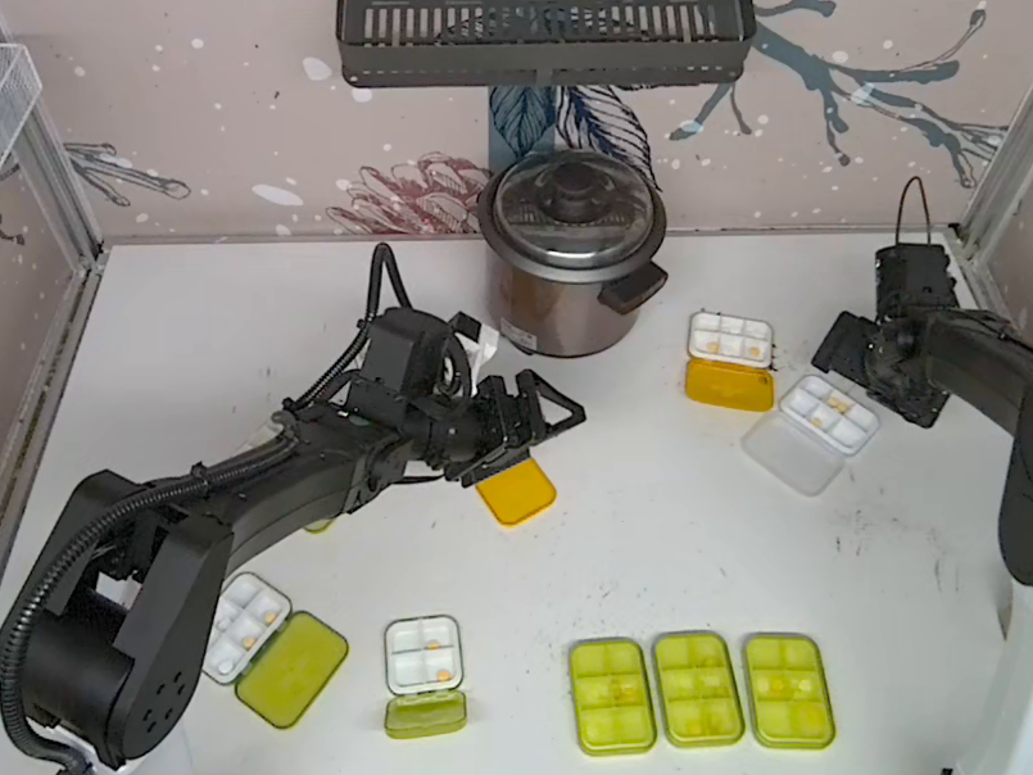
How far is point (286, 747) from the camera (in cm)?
83.9
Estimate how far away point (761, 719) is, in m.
0.84
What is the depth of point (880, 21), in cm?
103.9
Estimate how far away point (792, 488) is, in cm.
99.8
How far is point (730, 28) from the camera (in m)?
0.94
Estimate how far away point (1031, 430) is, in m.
0.58
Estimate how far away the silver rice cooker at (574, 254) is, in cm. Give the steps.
Real span ~ 24.9 cm
Edge pixels: (574, 149), (574, 358)
Span in pixels = 358 - 149 = 209 px
Focal length ~ 930 px
Depth = focal length * real span / span in pixels = 930 * 24.9 / 209 = 110.8 cm
